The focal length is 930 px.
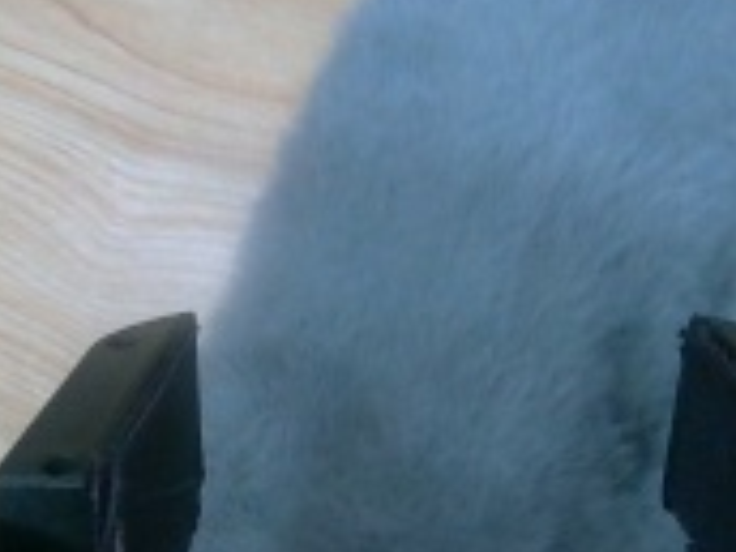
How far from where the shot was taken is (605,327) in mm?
140

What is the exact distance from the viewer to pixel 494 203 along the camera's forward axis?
0.524 feet

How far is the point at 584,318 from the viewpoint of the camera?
0.14 metres

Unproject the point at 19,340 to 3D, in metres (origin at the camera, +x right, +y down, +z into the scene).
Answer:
(-0.063, 0.012, 0.166)

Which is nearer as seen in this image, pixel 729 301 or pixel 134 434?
pixel 134 434

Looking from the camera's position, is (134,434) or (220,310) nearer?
(134,434)

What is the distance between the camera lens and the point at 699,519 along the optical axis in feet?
0.31

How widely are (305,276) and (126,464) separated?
0.286ft

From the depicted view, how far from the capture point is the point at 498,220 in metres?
0.16

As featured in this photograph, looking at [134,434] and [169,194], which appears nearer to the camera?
[134,434]

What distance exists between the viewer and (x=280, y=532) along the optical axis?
13.0 cm

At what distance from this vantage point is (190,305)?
16.6 cm

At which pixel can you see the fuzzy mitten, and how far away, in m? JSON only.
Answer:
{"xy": [511, 151], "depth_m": 0.164}

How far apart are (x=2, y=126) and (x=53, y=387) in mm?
62

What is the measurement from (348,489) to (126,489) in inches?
2.37

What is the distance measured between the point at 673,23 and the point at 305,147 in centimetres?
7.0

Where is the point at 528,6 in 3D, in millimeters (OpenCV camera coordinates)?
(30, -50, 177)

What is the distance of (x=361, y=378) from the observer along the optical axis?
14.4cm
